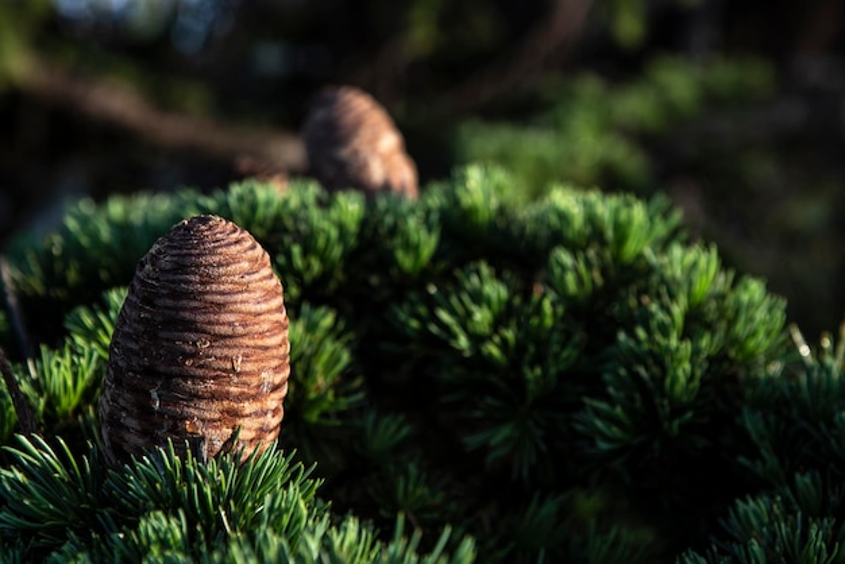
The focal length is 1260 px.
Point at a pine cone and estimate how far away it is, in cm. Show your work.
Pixel: (197, 348)
Edge pixels: (176, 448), (230, 221)
Apparent size = √((230 - 176)² + (448 - 221)²) = 233 px
Physical size ≈ 7.4 cm
Depth = focal length × physical size / apparent size = 1260 × 7.4 / 233 = 40.0 cm
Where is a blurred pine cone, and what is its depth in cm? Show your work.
Pixel: (357, 145)
Edge pixels: (313, 103), (415, 197)
Apparent size = √((415 - 313)² + (197 - 103)²) = 139 px
Physical size ≈ 5.8 cm
Depth = focal length × physical size / apparent size = 1260 × 5.8 / 139 = 52.6 cm
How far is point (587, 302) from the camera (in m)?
0.465
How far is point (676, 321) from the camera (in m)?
0.446
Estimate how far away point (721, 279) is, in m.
0.463
